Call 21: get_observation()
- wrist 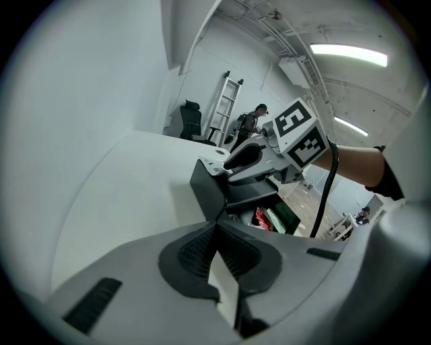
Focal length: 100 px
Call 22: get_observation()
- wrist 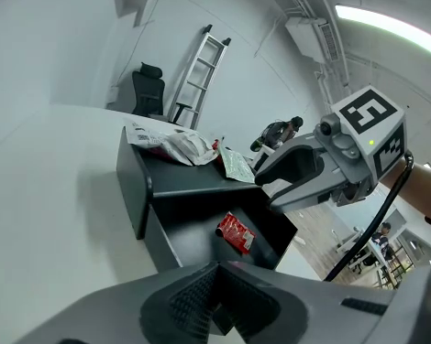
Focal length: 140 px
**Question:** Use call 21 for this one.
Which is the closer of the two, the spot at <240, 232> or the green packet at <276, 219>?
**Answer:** The spot at <240, 232>.

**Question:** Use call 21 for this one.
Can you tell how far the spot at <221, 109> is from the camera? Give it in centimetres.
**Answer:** About 211.4 cm.

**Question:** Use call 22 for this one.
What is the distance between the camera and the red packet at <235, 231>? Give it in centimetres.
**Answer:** About 21.5 cm.

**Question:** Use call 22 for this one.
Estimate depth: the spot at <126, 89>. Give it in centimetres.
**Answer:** About 158.2 cm.

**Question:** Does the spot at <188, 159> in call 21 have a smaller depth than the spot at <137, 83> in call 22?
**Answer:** Yes.

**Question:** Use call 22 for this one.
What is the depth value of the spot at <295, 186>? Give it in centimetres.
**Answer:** About 15.2 cm.

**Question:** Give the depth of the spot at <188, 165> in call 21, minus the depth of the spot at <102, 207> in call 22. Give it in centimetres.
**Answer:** 22.2 cm.

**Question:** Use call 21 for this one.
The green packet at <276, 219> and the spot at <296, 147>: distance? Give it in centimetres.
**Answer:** About 24.4 cm.

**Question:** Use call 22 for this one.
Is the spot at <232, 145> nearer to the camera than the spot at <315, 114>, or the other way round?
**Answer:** The spot at <232, 145>.

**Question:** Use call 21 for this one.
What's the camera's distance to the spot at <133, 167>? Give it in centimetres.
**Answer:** About 24.6 cm.

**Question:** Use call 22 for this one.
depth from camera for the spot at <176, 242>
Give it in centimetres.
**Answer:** About 16.0 cm.

